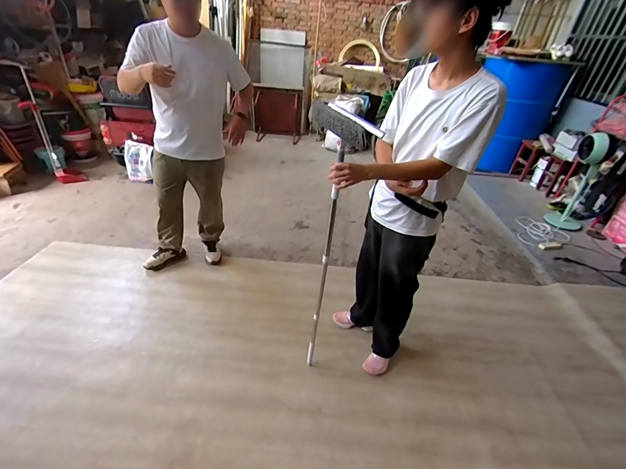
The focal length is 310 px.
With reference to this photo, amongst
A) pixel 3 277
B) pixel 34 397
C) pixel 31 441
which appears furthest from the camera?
pixel 3 277

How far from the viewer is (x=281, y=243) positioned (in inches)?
105.16

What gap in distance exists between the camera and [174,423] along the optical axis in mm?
1427

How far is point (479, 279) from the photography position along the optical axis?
2.57m

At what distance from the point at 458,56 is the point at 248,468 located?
177.7 cm

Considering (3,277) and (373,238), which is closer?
(373,238)

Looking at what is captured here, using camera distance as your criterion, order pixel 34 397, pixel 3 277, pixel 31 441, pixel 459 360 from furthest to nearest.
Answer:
pixel 3 277, pixel 459 360, pixel 34 397, pixel 31 441

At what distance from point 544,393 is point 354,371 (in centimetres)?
101.6

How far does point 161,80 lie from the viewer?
4.733ft

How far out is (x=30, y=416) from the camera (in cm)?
141.9

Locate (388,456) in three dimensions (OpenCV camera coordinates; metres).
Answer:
(0.342, 1.003, 1.410)

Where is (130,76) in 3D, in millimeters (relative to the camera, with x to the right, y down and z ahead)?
(-889, -771, 1521)

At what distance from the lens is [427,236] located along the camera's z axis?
128.3 cm

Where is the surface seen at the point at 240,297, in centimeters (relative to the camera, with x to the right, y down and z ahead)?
(-49.2, 43.4, 213.0)

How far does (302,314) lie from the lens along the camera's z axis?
197.0 cm

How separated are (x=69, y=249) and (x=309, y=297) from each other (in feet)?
6.10

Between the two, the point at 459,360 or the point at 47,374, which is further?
the point at 459,360

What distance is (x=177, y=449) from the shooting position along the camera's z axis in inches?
52.41

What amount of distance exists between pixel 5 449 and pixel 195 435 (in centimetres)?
75.9

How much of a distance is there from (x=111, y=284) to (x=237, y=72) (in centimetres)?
164.3

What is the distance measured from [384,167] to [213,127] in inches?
53.57

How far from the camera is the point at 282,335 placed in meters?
1.86

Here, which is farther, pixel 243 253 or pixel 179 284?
pixel 243 253
